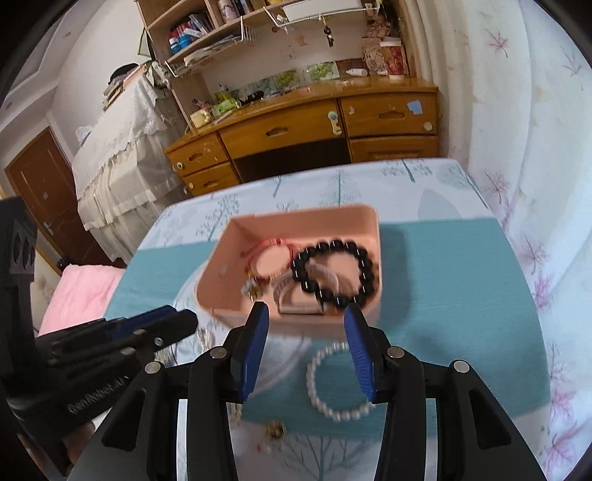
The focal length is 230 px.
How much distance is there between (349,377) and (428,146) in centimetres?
82.3

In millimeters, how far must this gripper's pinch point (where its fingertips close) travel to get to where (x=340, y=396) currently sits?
88

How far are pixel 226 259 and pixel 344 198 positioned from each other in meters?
0.184

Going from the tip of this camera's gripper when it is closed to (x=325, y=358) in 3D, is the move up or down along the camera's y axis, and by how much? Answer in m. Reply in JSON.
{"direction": "down", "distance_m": 0.054}

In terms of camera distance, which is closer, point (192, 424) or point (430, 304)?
point (192, 424)

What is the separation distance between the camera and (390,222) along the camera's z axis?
0.266 meters

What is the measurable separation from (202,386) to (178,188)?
1316 millimetres

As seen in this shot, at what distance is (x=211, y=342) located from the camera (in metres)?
0.222

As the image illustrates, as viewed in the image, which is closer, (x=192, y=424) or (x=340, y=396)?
(x=192, y=424)

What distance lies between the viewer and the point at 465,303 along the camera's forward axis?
0.173m

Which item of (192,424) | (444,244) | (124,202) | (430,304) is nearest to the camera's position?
(192,424)

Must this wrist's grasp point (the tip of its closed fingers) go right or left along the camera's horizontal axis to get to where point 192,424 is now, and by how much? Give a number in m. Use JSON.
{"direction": "left", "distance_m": 0.031}

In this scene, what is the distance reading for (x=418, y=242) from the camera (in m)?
0.234

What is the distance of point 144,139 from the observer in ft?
2.837

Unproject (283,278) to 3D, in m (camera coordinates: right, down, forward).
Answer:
(-0.022, 0.025, 0.230)

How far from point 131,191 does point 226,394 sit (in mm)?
1419

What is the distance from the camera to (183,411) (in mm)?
172

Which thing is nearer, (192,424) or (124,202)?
(192,424)

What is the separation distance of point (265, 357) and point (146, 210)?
1.328m

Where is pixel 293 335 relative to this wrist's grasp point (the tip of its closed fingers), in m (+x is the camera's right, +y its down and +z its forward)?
(-0.012, 0.037, 0.066)

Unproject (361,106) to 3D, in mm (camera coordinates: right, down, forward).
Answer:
(187, -499, 630)

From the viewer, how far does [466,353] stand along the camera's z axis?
0.144 meters

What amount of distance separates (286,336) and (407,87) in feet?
2.585

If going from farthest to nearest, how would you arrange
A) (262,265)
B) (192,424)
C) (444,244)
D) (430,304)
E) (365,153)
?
(365,153) → (262,265) → (444,244) → (430,304) → (192,424)

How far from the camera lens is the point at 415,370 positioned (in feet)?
0.211

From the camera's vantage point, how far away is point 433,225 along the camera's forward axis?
0.243 meters

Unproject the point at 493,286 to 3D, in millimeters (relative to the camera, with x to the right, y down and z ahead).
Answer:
(190, 33, 170)
